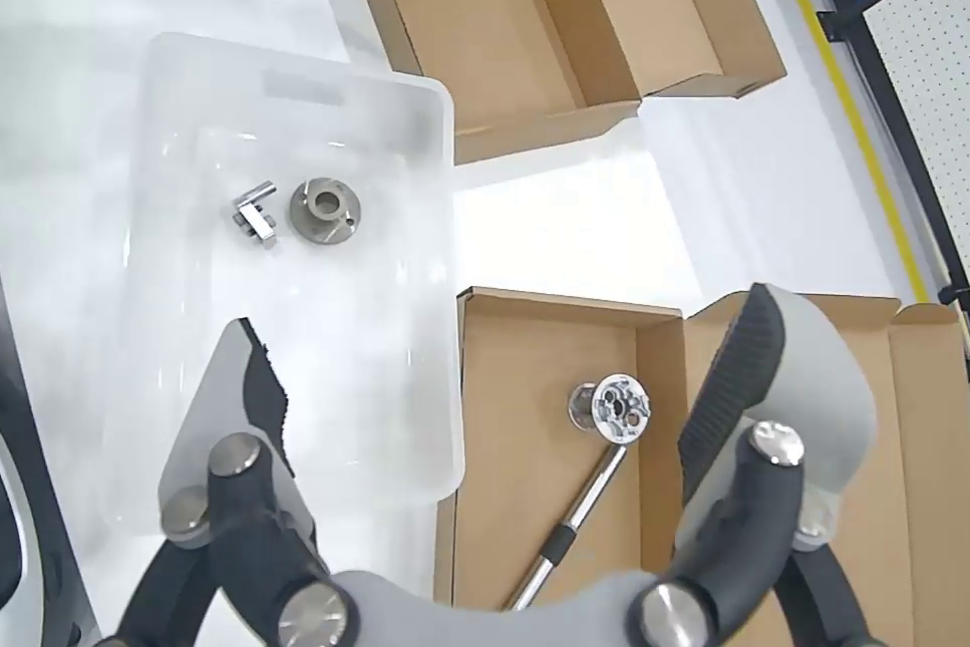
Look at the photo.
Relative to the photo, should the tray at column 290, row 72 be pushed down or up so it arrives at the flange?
down

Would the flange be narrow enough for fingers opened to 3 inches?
yes

